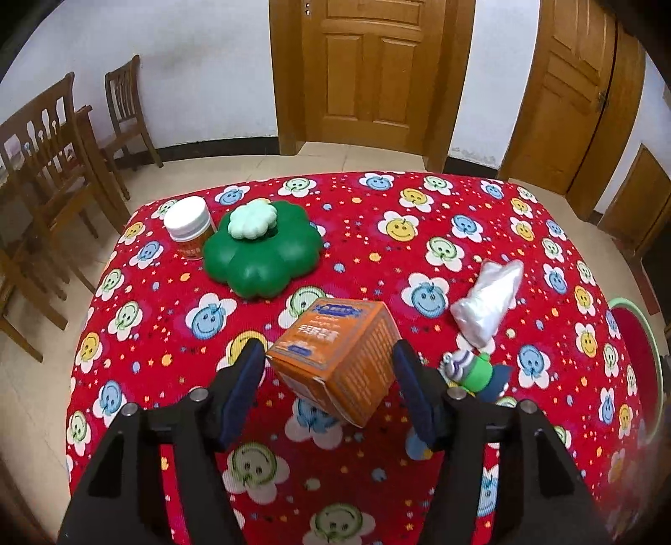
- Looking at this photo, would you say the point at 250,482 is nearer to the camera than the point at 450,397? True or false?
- false
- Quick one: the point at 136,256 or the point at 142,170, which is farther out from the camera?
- the point at 142,170
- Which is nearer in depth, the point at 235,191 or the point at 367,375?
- the point at 367,375
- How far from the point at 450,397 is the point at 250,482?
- around 11.8 centimeters
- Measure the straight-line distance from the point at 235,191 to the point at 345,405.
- around 24.7 centimeters
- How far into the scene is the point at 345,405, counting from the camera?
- around 9.8 centimeters
